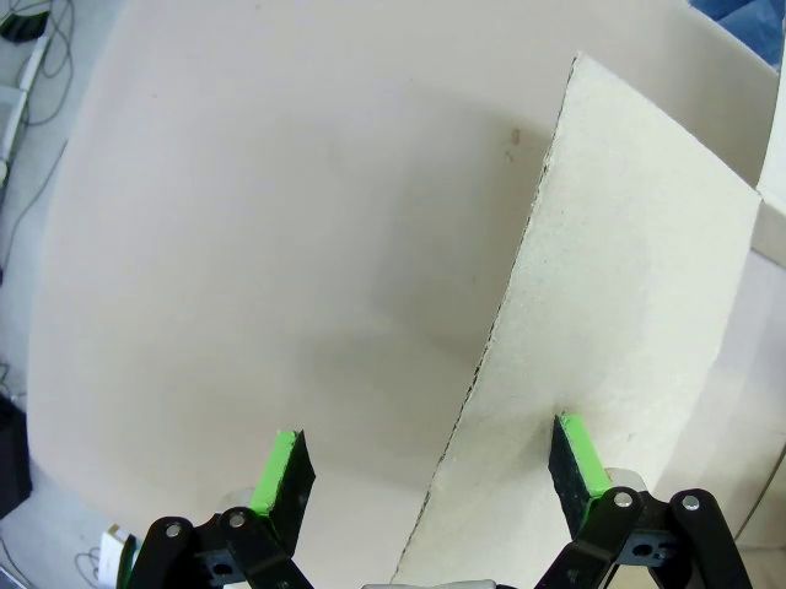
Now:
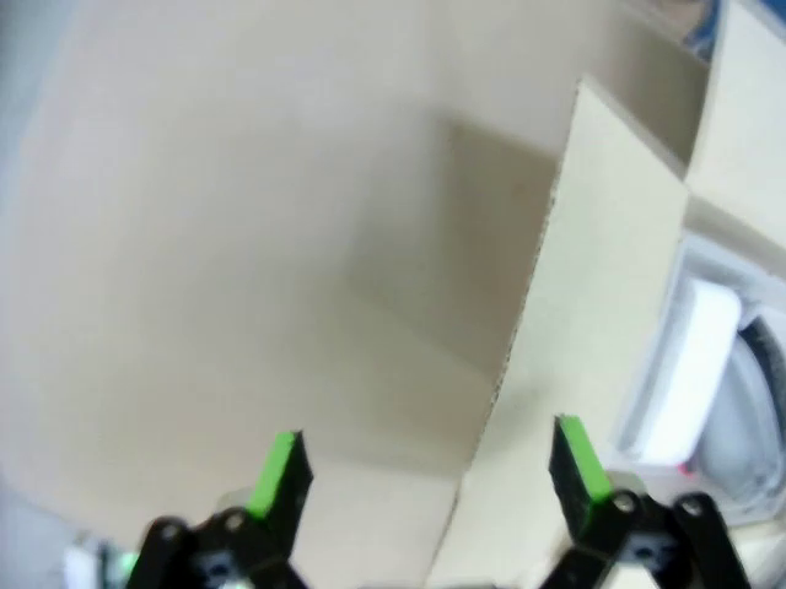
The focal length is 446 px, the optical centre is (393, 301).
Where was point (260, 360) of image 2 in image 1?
[291, 363]
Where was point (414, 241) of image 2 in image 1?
[464, 247]
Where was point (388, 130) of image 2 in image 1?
[441, 127]
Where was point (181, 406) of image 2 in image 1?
[205, 404]
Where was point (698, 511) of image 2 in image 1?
on the gripper
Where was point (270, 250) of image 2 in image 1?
[309, 248]
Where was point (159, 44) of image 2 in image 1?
[206, 32]
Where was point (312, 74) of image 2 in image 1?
[362, 65]
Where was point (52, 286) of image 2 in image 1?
[87, 270]
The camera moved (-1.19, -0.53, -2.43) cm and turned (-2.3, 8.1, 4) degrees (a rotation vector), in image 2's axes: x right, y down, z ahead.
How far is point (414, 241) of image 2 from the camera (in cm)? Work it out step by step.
In image 1: (464, 247)
Lens distortion: small
With the camera's turn undone = (464, 247) rotated by (2.3, -8.1, -4) degrees = (396, 227)
Disparity in x = 396 − 414 = -18 px
Pixels from centre = 396 − 393 = 3 px
Depth = (focal length × move right − pixels from centre × move ahead) / disparity = (446 × (-1.19) − 3 × (-2.43)) / (-18) = (-530.74 − (-7.29)) / (-18) = -523.45 / (-18) = 29.1 cm
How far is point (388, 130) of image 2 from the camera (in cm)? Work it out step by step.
In image 1: (441, 127)
Lens distortion: too large to triangulate
Depth by eye ≈ 27.5 cm
